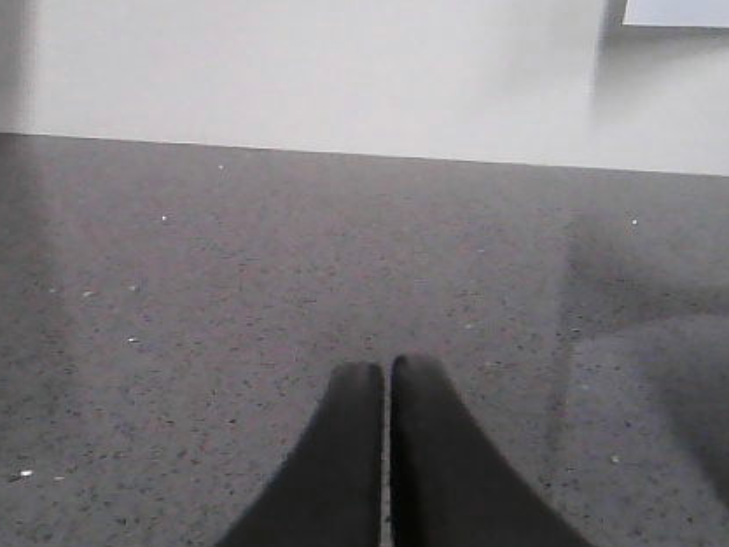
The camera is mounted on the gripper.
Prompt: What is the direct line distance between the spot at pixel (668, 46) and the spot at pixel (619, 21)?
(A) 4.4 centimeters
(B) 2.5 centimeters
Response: A

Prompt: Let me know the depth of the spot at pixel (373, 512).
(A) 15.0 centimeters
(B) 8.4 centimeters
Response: B

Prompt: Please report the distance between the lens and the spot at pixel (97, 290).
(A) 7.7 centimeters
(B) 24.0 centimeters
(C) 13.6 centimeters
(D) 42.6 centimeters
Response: D

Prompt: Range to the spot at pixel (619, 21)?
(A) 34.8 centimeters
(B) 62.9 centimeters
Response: B

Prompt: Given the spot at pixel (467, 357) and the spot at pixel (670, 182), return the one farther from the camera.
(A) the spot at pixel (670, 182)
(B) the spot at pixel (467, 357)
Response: A

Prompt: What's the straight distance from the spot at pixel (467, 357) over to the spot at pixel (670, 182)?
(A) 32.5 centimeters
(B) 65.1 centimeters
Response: A

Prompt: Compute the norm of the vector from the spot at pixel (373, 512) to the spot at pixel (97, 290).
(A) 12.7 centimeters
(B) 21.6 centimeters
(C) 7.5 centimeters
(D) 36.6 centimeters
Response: D

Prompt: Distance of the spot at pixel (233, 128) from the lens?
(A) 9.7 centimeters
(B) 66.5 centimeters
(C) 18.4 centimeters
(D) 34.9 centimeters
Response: B

